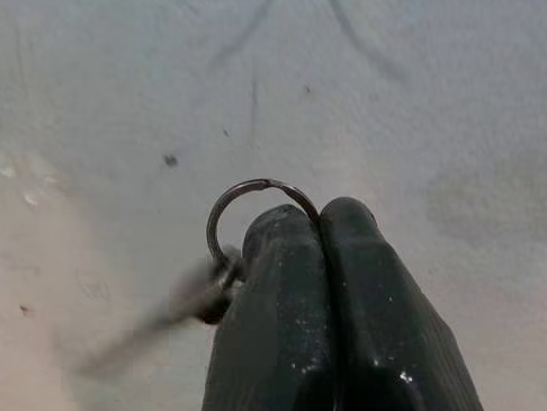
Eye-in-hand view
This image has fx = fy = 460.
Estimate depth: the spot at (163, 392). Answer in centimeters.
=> 33 cm
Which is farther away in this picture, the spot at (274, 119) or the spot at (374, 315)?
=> the spot at (274, 119)
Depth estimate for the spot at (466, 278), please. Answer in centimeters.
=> 20 cm
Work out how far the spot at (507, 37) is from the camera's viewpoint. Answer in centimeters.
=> 15 cm
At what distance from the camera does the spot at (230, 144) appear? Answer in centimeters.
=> 22 cm
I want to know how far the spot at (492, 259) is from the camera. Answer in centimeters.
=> 19 cm
